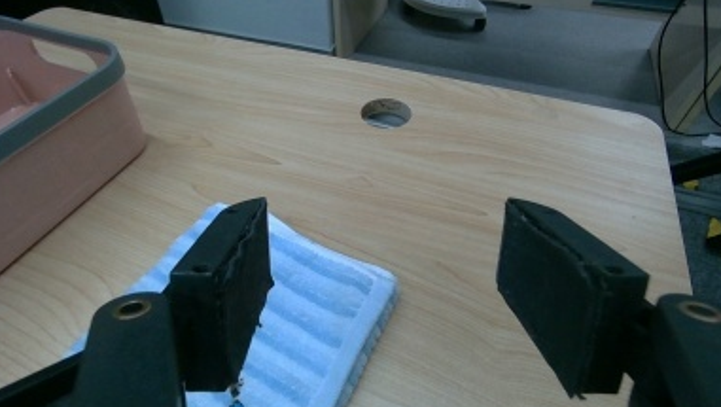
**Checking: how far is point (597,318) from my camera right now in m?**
About 0.068 m from the camera.

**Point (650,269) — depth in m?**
That's 0.282 m.

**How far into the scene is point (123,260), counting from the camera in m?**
0.288 m or so.

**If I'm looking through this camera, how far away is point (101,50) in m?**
Its depth is about 0.328 m.

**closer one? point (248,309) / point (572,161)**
Point (248,309) is closest.

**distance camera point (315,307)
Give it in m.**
0.250 m or so.

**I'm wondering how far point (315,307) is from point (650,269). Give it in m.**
Roughly 0.227 m in a straight line.

